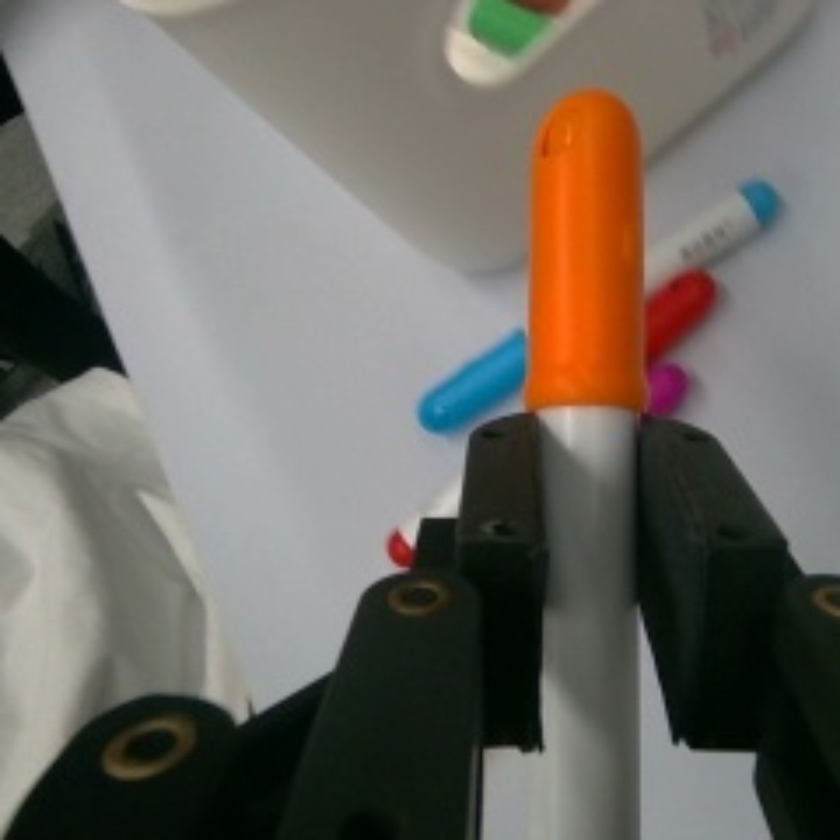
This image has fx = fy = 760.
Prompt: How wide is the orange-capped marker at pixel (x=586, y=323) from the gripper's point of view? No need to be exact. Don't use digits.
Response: Fifteen millimetres.

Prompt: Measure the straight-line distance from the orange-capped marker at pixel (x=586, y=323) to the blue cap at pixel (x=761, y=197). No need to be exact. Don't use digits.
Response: One hundred sixty-three millimetres.

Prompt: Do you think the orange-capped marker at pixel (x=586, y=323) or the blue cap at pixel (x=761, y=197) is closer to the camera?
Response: The orange-capped marker.

